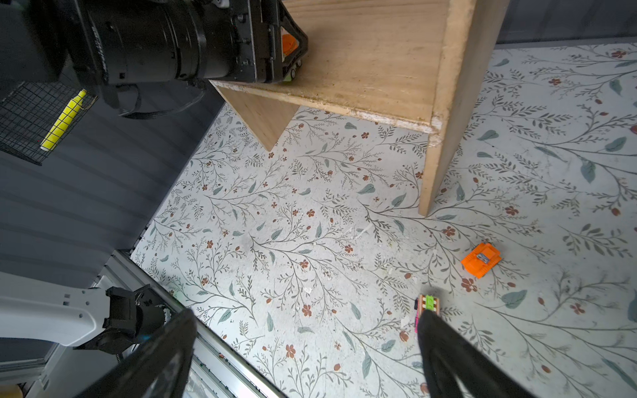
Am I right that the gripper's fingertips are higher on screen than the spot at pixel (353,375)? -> yes
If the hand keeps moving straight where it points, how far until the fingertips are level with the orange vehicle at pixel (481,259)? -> roughly 0.171 m
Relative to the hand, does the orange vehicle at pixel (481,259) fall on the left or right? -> right
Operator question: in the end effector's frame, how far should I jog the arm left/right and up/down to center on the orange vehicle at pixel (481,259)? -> right: 0.242 m / down: 0.126 m
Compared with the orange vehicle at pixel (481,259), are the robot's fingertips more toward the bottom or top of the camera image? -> bottom
